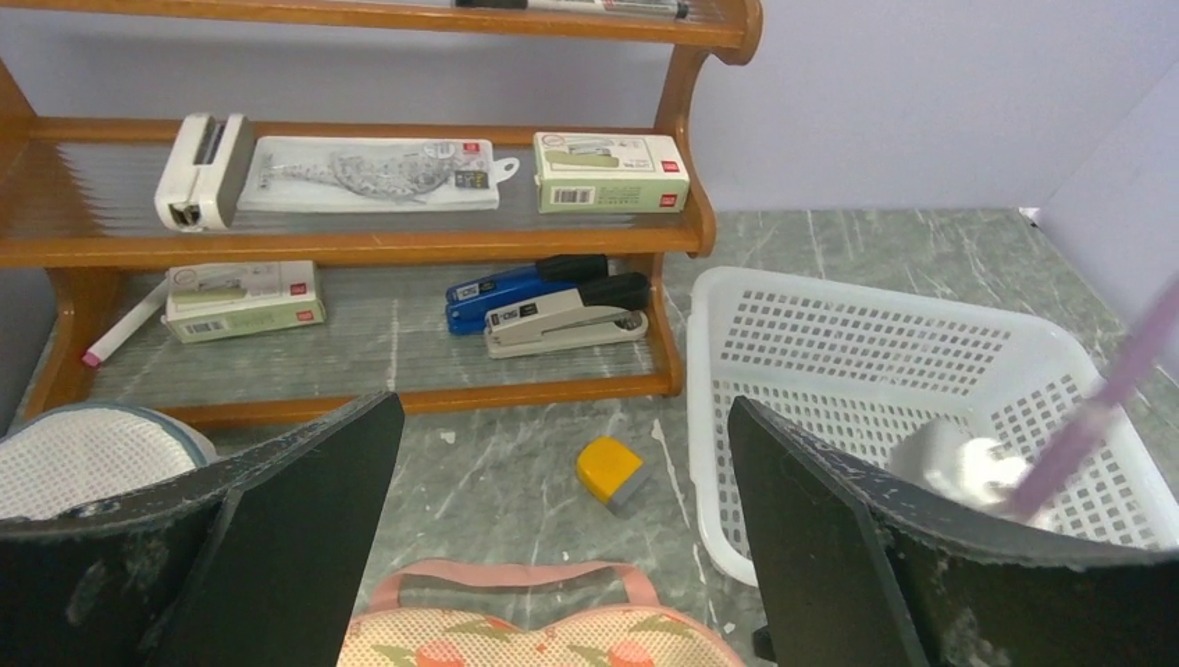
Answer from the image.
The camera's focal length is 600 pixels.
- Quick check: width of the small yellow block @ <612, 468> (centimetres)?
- I'd put it at 5.0 centimetres.
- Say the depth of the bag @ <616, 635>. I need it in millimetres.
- Close to 379 millimetres.
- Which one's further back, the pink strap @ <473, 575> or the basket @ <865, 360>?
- The basket sits farther back.
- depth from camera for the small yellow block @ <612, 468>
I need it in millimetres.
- Somewhere near 472 millimetres.
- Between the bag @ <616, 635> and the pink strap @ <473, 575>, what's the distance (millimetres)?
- That's roughly 110 millimetres.
